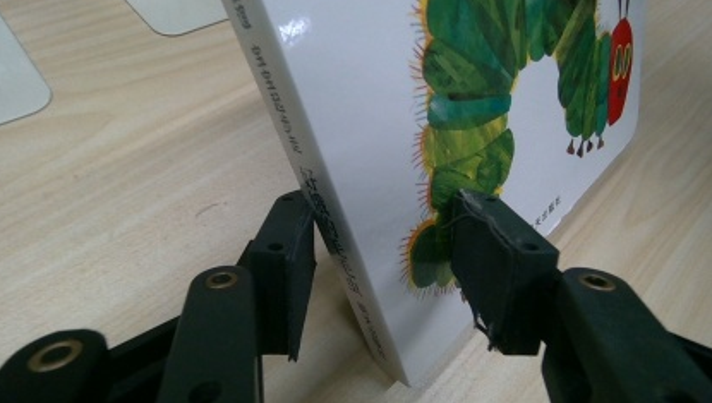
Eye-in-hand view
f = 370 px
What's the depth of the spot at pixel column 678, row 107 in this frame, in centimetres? The depth is 23.8 centimetres.
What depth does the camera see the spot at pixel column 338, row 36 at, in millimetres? The camera is 69 millimetres from the spot at pixel column 338, row 36.
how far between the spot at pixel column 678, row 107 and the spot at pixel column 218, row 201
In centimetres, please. ~28.3 centimetres
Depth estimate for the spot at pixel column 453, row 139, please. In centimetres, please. I'd estimate 9.4 centimetres.
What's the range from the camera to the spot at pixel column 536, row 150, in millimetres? Estimated at 130 millimetres.
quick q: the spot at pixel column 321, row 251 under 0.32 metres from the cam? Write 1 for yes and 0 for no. 1
